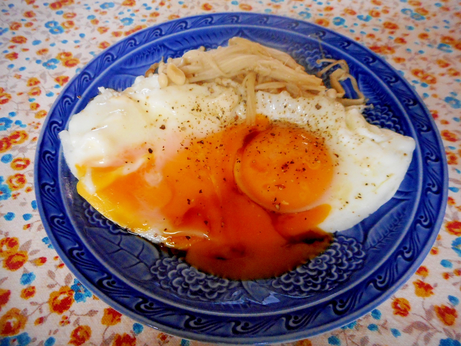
longest dimension the fried egg at (x=231, y=171) -> 167 mm.
Measure longest side of the egg white at (x=222, y=108). -> Maybe 168 mm.
Please tell me the depth of the fried egg at (x=231, y=171) as seen from the camera. -> Close to 168 mm.
